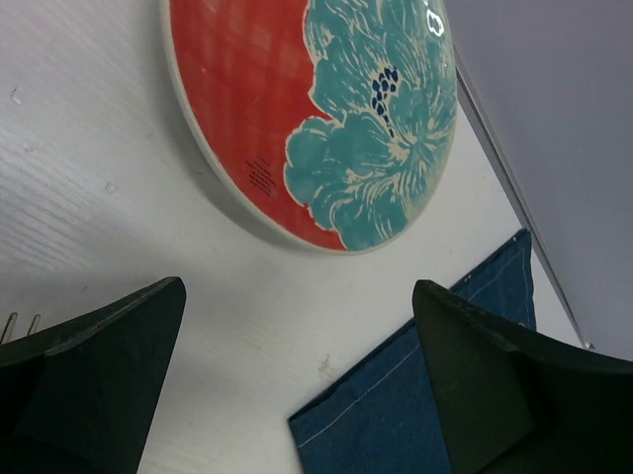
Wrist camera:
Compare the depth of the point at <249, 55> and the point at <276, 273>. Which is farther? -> point at <276, 273>
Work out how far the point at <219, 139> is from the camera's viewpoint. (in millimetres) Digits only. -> 165
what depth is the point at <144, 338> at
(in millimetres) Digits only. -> 116
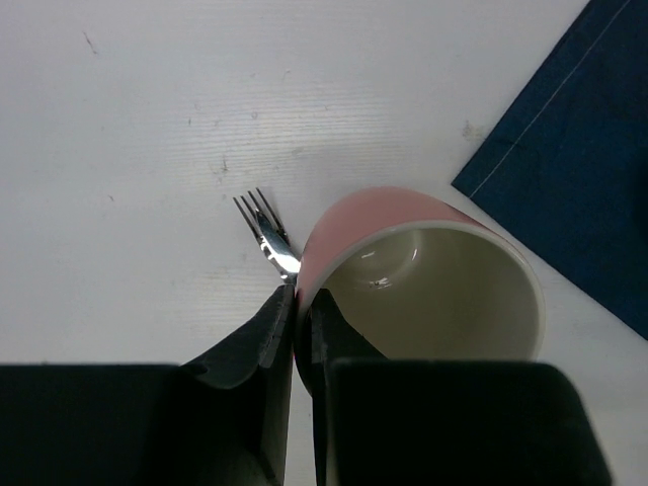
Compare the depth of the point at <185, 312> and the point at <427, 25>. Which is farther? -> point at <185, 312>
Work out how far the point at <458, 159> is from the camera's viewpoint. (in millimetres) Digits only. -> 304
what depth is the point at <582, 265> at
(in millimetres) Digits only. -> 318
